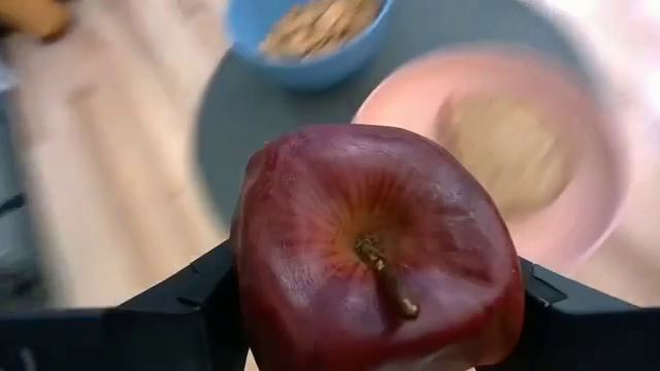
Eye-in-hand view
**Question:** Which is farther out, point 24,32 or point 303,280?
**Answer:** It would be point 24,32.

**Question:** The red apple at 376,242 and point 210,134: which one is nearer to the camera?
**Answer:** the red apple at 376,242

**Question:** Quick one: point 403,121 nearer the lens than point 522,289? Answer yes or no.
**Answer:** No.

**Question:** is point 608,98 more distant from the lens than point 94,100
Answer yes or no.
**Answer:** No.

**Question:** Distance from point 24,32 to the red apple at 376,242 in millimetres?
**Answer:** It's about 666 millimetres.

